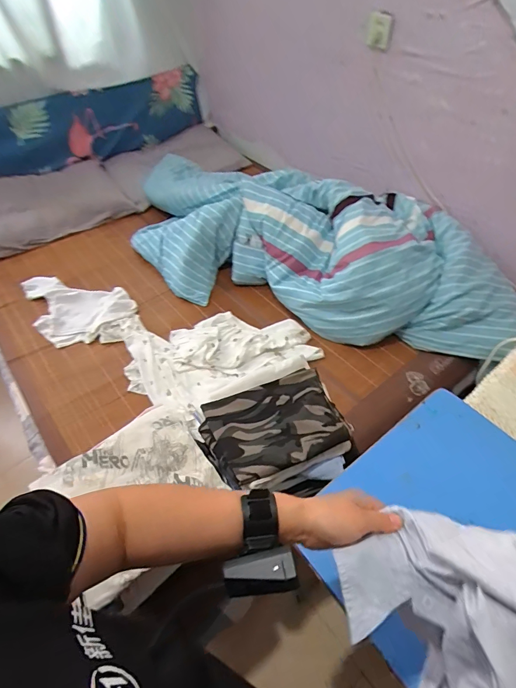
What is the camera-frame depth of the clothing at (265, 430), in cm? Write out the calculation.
Opposite edges: (209, 461), (341, 413)
Actual size across the line of sight ≈ 27.7 cm
Size in the image = √((341 - 209)² + (461 - 413)²) = 140 px
Focal length ≈ 370 px
Distance from the camera = focal length × actual size / size in the image = 370 × 27.7 / 140 = 73.2 cm
